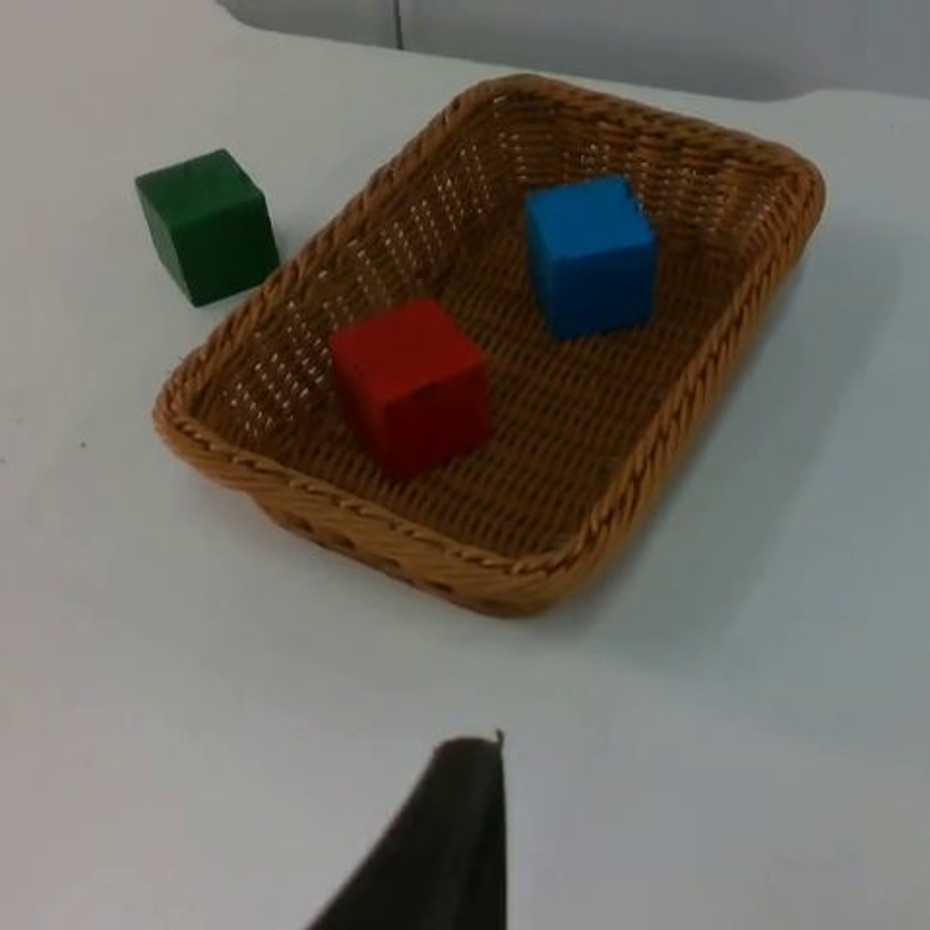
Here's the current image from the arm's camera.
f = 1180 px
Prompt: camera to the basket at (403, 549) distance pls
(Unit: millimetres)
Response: approximately 422 millimetres

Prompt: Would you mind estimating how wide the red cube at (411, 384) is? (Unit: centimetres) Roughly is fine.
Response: approximately 6 centimetres

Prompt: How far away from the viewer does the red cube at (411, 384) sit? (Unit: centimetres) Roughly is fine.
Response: approximately 47 centimetres

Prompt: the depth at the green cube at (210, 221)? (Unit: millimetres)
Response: approximately 567 millimetres

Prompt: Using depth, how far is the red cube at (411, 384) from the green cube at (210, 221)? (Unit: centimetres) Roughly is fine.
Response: approximately 17 centimetres

